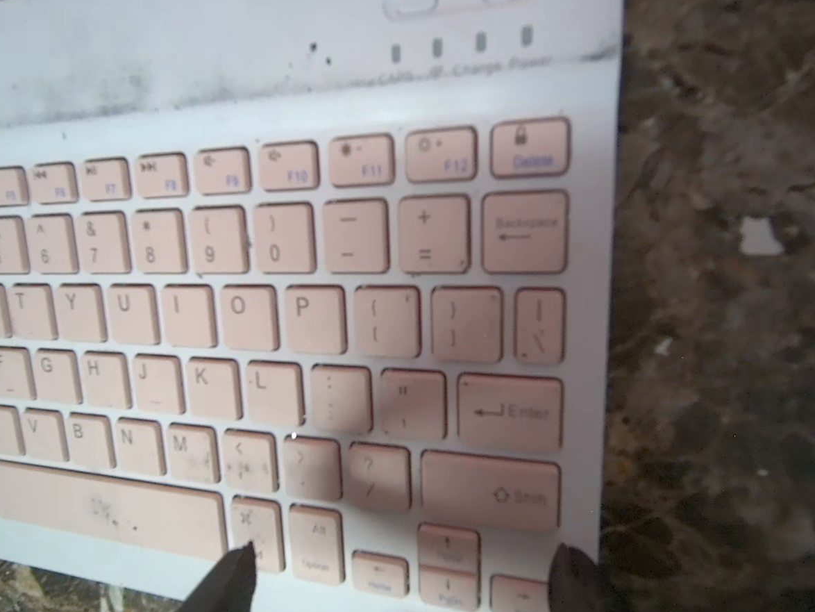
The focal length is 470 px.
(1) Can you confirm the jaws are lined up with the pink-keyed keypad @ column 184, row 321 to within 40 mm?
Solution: no
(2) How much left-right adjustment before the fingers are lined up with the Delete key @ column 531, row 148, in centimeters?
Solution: right by 2.4 cm
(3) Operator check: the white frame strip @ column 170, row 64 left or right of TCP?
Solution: left
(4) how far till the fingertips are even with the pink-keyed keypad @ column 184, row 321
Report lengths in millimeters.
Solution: approx. 37 mm
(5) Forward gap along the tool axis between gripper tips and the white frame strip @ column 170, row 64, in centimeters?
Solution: approx. 5.4 cm
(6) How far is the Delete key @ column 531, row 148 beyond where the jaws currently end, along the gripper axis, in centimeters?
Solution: approx. 2.8 cm
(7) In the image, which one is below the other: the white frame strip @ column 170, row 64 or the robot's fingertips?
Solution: the robot's fingertips
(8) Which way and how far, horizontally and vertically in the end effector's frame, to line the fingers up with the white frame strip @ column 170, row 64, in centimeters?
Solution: left by 5.3 cm and up by 8.6 cm
